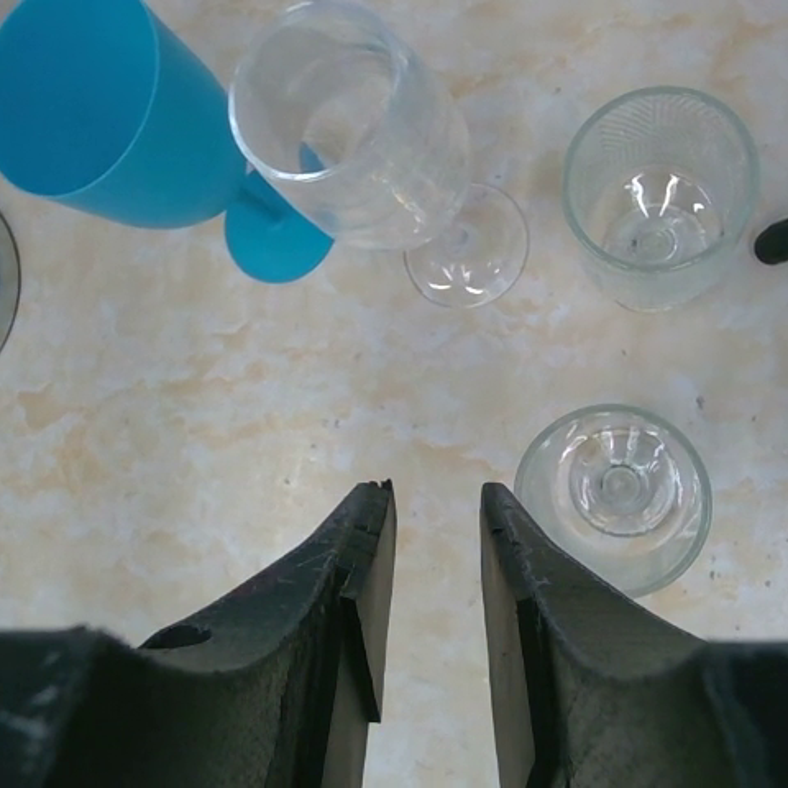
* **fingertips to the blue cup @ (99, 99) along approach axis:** 8.3in
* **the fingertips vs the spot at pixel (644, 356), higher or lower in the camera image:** lower
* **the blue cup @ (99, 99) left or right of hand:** left
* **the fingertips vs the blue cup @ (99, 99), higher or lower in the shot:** lower
